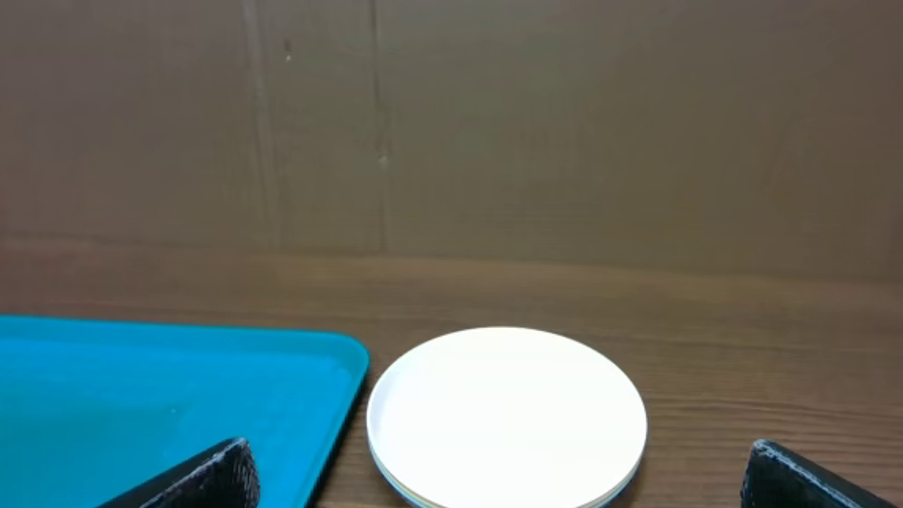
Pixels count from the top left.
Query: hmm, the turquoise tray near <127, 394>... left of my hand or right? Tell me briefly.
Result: Should be left.
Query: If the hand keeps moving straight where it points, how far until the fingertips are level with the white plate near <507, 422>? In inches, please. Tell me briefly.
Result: 8.2 inches more.
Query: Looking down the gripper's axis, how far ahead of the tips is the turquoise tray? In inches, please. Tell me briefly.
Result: Roughly 9.3 inches ahead of the tips.
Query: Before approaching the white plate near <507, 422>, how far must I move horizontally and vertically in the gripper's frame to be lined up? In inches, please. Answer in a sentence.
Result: It's 0.2 inches to the right and 6.5 inches down.
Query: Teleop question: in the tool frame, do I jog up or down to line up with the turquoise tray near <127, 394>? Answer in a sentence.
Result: You'd move down.
